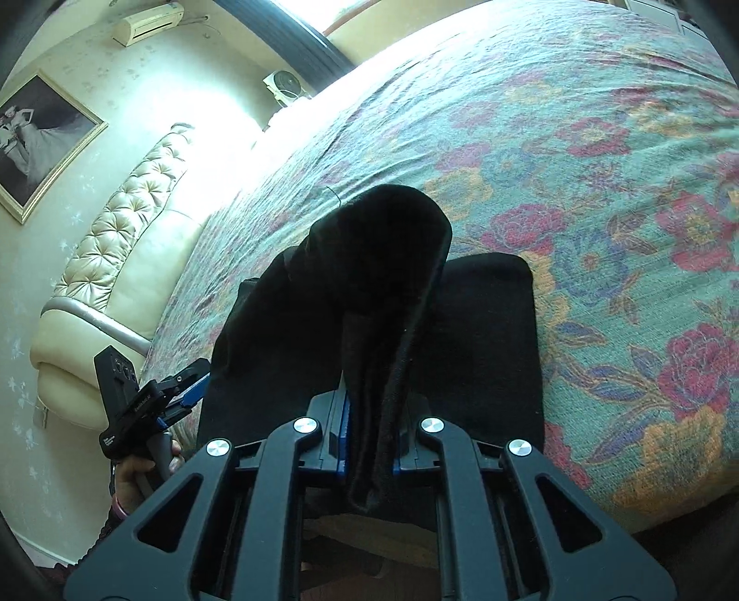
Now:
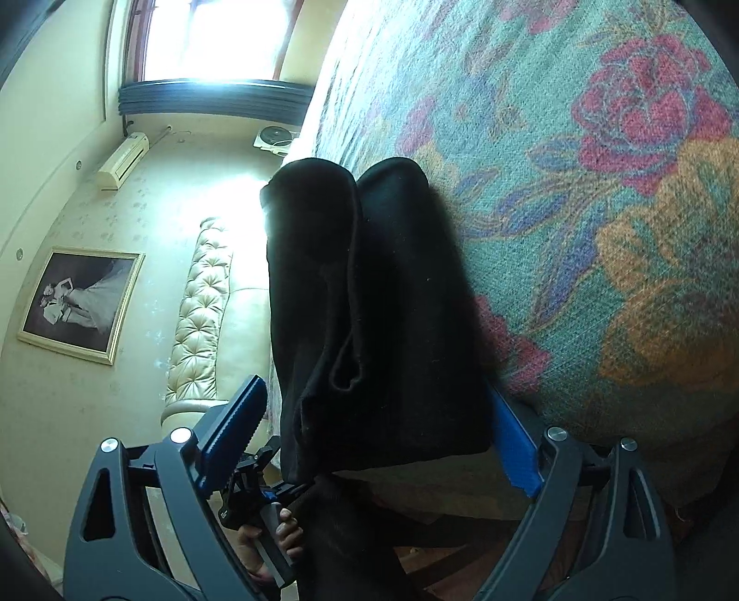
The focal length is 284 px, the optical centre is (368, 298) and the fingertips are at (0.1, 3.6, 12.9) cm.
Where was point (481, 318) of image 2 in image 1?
[552, 441]
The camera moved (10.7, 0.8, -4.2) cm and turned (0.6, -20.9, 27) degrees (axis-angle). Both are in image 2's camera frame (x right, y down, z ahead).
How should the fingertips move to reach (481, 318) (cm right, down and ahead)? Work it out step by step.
Same point in image 1: (552, 441)
Lens distortion: too large to triangulate
Depth ≈ 11.1 cm
Right of the camera ≈ 4.7 cm
Down from the camera ≈ 0.8 cm
Offset = (right, down, depth) - fingertips = (4.7, 0.8, 11.1) - (0.1, 3.6, 12.9) = (4.6, -2.8, -1.8) cm
Between the fingers? no
